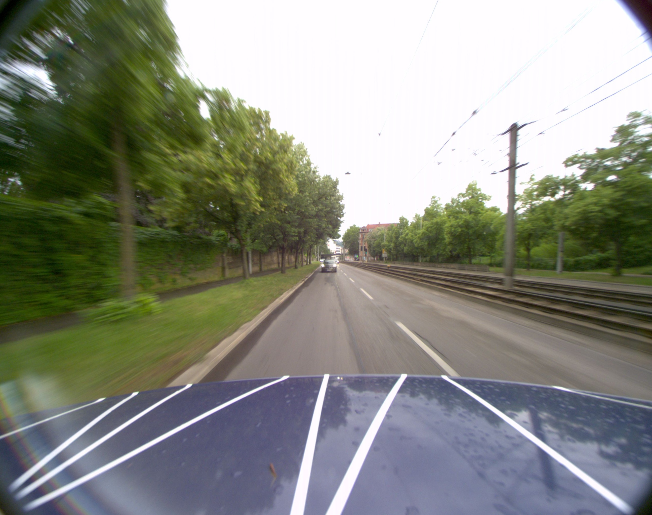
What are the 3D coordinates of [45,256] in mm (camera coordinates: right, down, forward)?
(-7259, -91, 5900)

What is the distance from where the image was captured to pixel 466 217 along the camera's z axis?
30848 millimetres

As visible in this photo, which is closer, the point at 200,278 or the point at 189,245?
the point at 189,245

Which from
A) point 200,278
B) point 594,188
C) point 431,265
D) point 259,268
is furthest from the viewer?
point 431,265

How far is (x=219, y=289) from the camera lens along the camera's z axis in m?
10.7

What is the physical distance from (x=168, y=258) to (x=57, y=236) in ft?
15.5

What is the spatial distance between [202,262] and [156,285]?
3643 mm

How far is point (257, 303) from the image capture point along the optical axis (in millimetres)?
7392

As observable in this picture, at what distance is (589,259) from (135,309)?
1348 inches

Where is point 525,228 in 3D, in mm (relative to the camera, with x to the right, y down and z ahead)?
(18429, -2886, 21313)

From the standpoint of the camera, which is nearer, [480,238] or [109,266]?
[109,266]

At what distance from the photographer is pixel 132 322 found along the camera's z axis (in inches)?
183

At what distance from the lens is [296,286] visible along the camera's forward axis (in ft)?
42.3

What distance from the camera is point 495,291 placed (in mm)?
9941

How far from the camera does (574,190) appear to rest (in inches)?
726

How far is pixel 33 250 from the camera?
5.70m

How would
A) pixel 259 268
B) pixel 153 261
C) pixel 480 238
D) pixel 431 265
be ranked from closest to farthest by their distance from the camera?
pixel 153 261
pixel 259 268
pixel 480 238
pixel 431 265

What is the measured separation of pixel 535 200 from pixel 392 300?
77.2ft

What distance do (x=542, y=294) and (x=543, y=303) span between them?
2972mm

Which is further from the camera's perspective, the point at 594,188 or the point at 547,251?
the point at 547,251

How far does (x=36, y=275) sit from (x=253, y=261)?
17.1m

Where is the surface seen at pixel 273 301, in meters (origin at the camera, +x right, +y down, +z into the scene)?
(-1.91, 1.48, 8.18)

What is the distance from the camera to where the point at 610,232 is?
1646cm
